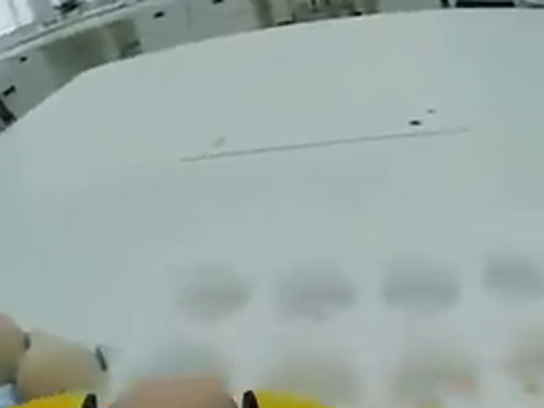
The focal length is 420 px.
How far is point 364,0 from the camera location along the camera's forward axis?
2.462m

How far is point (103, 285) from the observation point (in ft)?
0.879

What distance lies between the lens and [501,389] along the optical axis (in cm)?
14.0

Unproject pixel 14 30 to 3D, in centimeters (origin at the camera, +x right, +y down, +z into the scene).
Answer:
(-357.0, -258.0, 475.0)

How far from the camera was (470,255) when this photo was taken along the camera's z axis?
0.697 ft

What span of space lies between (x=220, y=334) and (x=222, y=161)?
22.8 cm

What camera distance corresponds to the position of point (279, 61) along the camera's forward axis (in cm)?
64.6

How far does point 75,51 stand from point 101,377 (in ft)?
11.159

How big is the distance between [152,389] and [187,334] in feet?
0.294

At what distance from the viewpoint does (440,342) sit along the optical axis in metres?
0.167

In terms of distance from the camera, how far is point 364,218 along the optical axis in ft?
0.935

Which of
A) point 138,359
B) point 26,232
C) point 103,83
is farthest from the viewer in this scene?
point 103,83

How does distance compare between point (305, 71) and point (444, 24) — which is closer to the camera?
point (305, 71)

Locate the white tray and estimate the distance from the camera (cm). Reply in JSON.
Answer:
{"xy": [458, 324], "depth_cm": 17.3}

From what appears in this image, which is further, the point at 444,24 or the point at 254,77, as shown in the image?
the point at 444,24

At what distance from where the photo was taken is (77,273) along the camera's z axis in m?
0.281

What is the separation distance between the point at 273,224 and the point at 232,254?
0.039 m

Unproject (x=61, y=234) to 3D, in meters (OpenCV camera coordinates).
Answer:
(-0.183, 0.028, 0.331)
